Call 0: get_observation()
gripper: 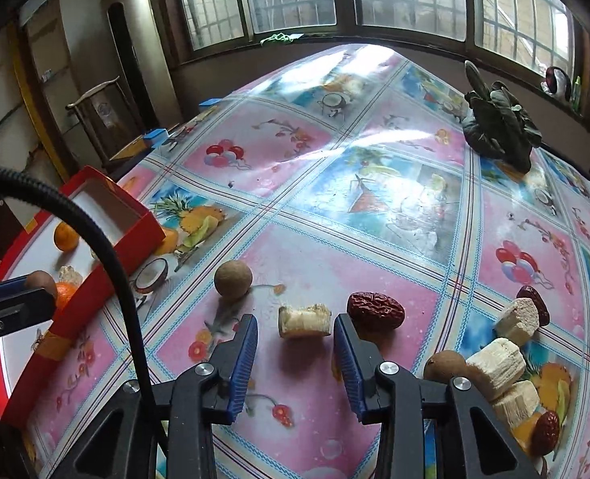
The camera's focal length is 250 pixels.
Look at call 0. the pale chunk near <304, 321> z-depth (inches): 4.4
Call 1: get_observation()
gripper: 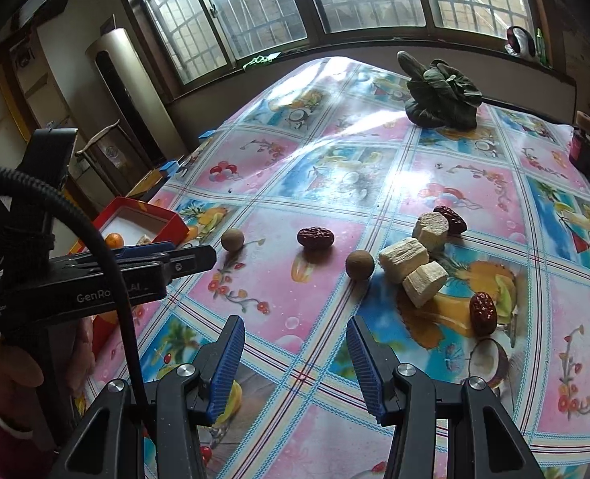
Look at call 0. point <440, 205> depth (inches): 7.0
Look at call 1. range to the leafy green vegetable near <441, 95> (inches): 11.1
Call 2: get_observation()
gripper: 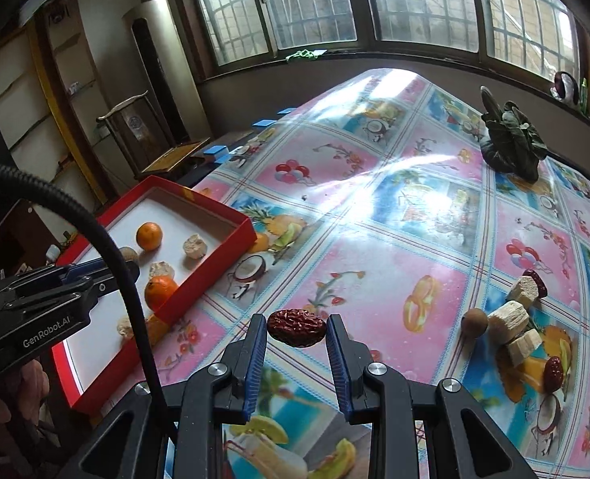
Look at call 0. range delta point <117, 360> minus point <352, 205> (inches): -2.8
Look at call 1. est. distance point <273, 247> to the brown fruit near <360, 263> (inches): 3.5
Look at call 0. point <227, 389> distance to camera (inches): 2.6
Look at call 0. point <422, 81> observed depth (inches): 13.0
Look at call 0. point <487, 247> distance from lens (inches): 5.7
